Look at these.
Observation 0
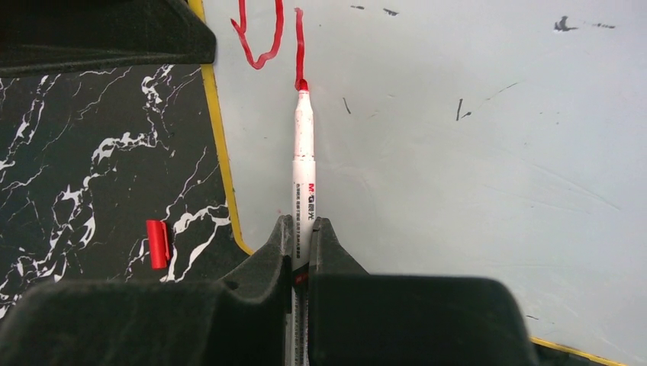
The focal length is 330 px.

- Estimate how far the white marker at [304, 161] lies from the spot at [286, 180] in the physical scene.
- 48 mm
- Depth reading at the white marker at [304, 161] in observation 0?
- 135 mm
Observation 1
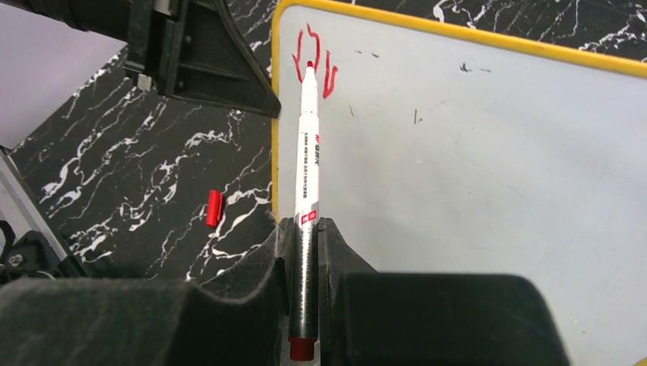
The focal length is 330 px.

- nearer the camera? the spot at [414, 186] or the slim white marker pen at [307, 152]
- the slim white marker pen at [307, 152]
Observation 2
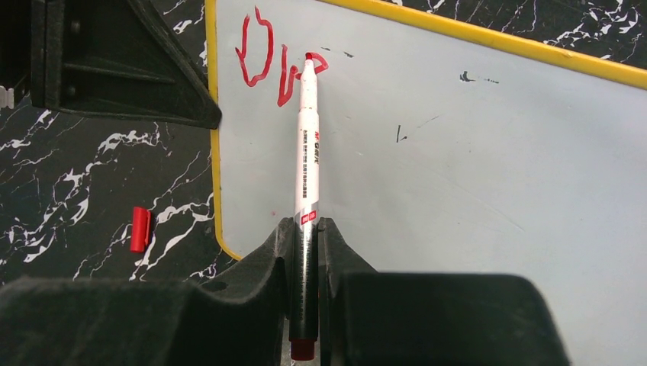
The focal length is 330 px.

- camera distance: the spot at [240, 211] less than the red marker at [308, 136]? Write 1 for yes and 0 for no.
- 0
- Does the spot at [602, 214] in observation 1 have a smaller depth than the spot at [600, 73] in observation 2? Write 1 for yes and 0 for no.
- 0
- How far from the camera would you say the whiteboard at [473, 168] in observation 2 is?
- 160 mm
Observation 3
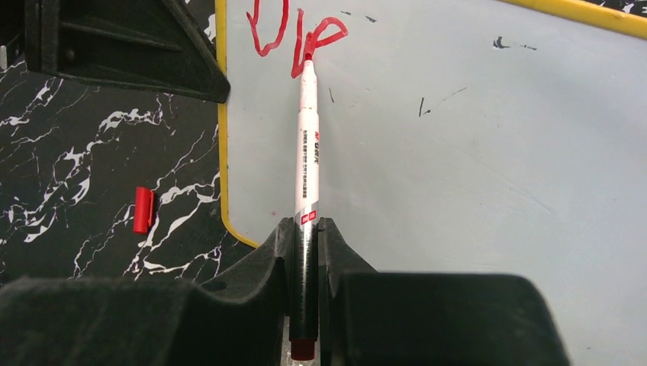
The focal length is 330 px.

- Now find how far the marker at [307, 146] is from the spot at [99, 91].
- 314 mm
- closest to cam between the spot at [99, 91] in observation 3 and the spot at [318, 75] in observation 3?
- the spot at [318, 75] in observation 3
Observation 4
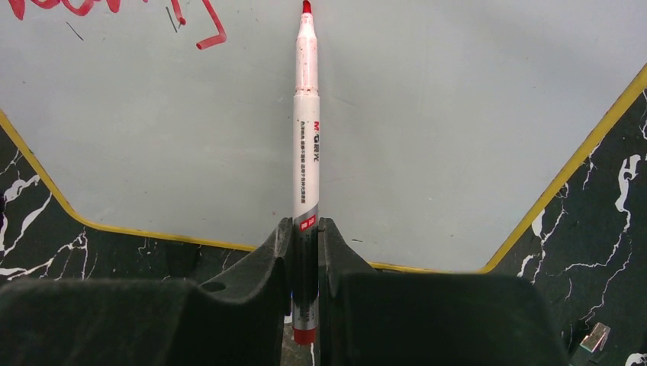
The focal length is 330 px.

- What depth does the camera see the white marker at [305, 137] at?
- 122 mm
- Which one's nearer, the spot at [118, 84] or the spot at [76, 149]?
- the spot at [118, 84]
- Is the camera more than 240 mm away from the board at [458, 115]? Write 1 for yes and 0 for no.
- 0
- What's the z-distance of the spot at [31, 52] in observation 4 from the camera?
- 147 mm
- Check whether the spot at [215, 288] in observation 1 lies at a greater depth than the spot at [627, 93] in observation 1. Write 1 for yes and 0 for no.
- 0
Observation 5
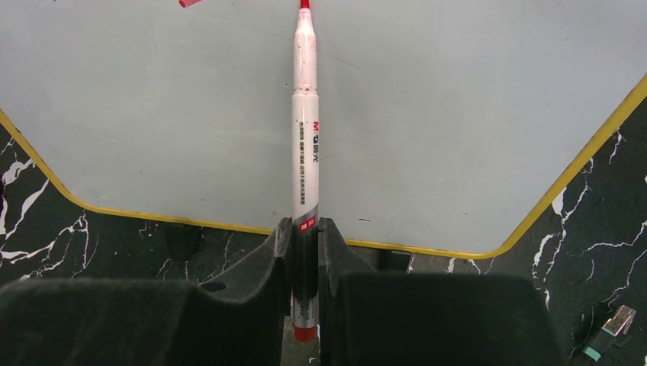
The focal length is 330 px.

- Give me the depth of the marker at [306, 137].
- 121 mm
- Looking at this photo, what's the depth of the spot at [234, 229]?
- 234 mm
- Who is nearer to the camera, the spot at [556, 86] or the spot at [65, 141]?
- the spot at [556, 86]
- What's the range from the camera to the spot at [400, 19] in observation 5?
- 116 mm
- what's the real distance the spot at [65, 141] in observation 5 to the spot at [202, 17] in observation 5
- 122 mm
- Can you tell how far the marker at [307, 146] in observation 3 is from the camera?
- 141 mm
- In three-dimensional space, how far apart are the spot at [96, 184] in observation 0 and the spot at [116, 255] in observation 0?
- 68 mm
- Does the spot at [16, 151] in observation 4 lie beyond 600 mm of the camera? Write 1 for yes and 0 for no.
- 0
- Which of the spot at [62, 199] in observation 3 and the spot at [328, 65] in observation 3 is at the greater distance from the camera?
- the spot at [62, 199] in observation 3
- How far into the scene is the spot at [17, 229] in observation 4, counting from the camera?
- 262 mm
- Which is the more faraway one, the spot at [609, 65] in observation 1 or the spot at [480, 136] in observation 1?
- the spot at [480, 136] in observation 1
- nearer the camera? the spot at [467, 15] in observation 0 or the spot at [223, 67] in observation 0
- the spot at [467, 15] in observation 0
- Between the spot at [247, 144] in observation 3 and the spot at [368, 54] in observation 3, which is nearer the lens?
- the spot at [368, 54] in observation 3
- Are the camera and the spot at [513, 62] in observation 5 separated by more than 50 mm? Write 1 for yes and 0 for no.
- 1
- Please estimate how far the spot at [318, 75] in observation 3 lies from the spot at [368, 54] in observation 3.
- 28 mm
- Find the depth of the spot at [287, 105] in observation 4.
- 151 mm
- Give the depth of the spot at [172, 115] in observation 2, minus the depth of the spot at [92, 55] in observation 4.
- 38 mm
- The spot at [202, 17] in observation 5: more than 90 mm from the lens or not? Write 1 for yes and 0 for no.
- 1
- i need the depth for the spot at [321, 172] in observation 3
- 198 mm
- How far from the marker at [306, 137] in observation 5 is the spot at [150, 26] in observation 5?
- 77 mm
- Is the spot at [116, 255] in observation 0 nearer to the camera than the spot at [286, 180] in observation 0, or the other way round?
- the spot at [286, 180] in observation 0
